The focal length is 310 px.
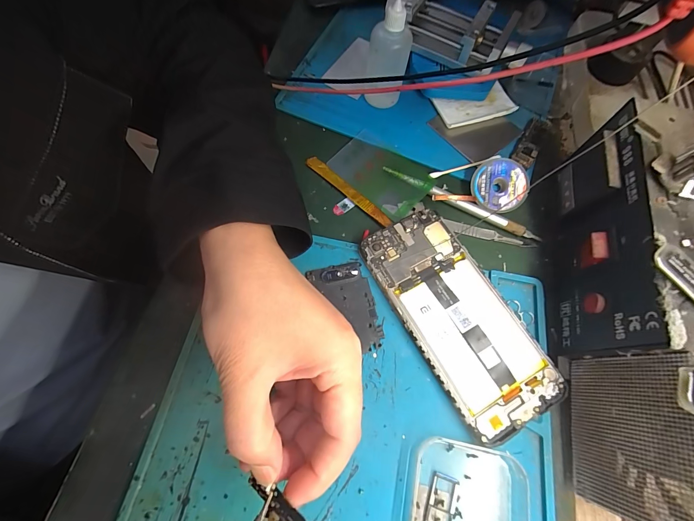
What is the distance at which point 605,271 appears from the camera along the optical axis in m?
0.191

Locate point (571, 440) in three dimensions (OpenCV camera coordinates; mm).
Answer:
(145, 116, 198)

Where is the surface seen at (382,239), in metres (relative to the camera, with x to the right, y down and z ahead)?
(0.028, -0.017, 0.241)

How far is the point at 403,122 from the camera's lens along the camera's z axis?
29.7 cm

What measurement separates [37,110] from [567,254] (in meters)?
0.367

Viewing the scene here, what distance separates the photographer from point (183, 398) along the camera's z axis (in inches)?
7.84

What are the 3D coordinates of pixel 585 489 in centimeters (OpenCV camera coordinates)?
(14.0, 13.5, 18.1)

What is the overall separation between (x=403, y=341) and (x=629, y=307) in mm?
130

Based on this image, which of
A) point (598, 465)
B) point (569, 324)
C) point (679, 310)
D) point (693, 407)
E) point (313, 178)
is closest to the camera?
point (693, 407)

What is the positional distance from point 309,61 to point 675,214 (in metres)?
0.327

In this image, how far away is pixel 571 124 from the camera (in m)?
0.310

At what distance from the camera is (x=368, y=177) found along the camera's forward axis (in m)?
0.273

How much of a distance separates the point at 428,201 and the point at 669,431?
0.642ft

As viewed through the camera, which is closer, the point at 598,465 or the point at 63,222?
the point at 598,465

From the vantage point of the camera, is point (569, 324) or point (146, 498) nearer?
point (146, 498)

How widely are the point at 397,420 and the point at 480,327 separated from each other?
8.4 centimetres

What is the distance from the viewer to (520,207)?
0.258 m

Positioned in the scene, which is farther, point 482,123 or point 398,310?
point 482,123

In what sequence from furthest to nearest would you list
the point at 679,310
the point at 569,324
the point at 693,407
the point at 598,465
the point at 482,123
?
the point at 482,123 → the point at 569,324 → the point at 598,465 → the point at 679,310 → the point at 693,407

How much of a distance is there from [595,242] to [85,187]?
35.0 cm

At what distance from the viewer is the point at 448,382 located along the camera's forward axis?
0.664 feet

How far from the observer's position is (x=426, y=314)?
0.218 meters

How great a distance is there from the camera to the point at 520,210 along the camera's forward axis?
25.8 cm
